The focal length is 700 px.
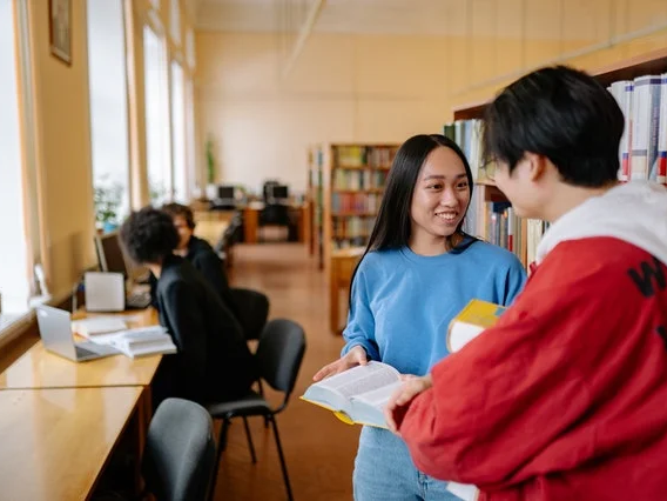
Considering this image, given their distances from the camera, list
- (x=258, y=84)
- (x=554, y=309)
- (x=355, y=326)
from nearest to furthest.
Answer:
(x=554, y=309), (x=355, y=326), (x=258, y=84)

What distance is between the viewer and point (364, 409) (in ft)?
4.59

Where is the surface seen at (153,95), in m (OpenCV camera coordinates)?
(-2.30, -1.97, 8.97)

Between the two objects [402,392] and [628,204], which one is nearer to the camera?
[628,204]

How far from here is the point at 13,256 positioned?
3526 millimetres

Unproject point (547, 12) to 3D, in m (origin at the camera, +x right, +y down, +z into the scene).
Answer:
(2.62, -2.91, 8.56)

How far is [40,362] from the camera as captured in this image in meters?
2.93

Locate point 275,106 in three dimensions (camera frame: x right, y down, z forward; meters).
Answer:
(-1.17, -2.91, 14.18)

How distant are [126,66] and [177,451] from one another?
184 inches

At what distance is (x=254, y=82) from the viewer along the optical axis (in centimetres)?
1410

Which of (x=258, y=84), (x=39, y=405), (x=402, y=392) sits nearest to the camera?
(x=402, y=392)

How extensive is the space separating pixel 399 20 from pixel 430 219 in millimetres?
13020

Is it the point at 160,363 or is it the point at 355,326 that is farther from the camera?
the point at 160,363

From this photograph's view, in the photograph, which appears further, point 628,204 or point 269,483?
point 269,483

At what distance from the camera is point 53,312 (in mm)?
2914

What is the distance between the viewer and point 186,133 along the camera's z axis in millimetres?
11823

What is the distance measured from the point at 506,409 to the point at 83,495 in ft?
4.04

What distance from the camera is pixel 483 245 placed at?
1.74 meters

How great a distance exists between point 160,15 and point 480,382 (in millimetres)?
7845

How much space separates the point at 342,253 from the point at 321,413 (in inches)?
93.5

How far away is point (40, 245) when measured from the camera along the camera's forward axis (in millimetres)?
3611

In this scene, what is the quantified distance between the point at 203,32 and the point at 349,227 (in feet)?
21.7

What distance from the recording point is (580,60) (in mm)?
5963
